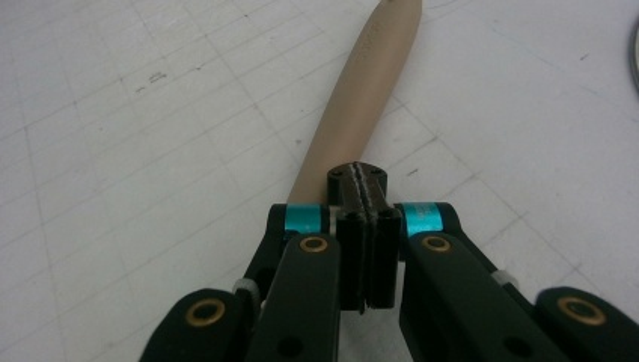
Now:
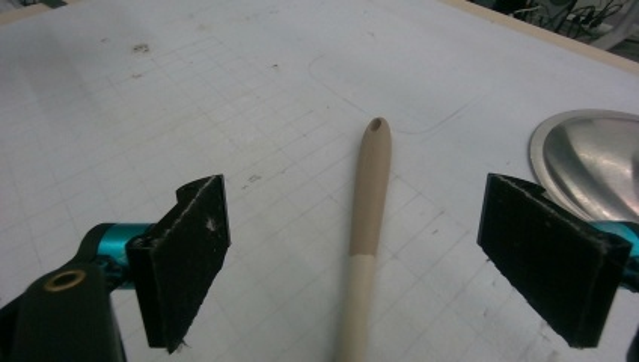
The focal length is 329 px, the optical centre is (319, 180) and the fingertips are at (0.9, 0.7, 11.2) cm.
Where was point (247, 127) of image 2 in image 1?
[173, 6]
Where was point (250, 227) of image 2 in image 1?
[129, 146]
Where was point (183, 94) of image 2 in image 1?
out of view
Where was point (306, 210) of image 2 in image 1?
[214, 125]
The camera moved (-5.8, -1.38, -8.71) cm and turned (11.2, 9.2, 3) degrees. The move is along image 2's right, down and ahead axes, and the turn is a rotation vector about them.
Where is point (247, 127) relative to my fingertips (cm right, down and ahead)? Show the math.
In image 1: (173, 6)
Lens distortion: small
Corrected for the turn = (173, 6) rotated by (-11.2, -9.2, -3) degrees = (112, 79)
Disparity in x = 112 - 247 = -135 px
Pixels from centre = 112 - 319 = -207 px
Depth = (focal length · move right - pixels from centre · move ahead) / disparity = (329 · (-5.8) - (-207) · (-8.71)) / (-135) = (-1908.2 - 1802.97) / (-135) = -3711.17 / (-135) = 27.5 cm
Right of the camera = (x - centre x) · depth / focal length = (247 - 319) · 27.5 / 329 = -6.0 cm
Down from the camera = (y - centre y) · depth / focal length = (127 - 180) · 27.5 / 329 = -4.4 cm
Offset = (right, down, depth) - fingertips = (-6.0, -4.4, 27.5) - (0.9, 0.7, 11.2) = (-6.9, -5.1, 16.3) cm
Would closing now pinch that exact spot? no
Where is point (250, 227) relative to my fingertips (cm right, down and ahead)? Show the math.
In image 1: (129, 146)
Lens distortion: small
Corrected for the turn = (129, 146) rotated by (-11.2, -9.2, -3) degrees = (50, 223)
Disparity in x = 50 - 250 = -200 px
Pixels from centre = 50 - 319 = -269 px
Depth = (focal length · move right - pixels from centre · move ahead) / disparity = (329 · (-5.8) - (-269) · (-8.71)) / (-200) = (-1908.2 - 2342.99) / (-200) = -4251.19 / (-200) = 21.3 cm
Right of the camera = (x - centre x) · depth / focal length = (250 - 319) · 21.3 / 329 = -4.5 cm
Down from the camera = (y - centre y) · depth / focal length = (227 - 180) · 21.3 / 329 = 3.0 cm
Offset = (right, down, depth) - fingertips = (-4.5, 3.0, 21.3) - (0.9, 0.7, 11.2) = (-5.4, 2.3, 10.1) cm
Would closing now pinch that exact spot? no
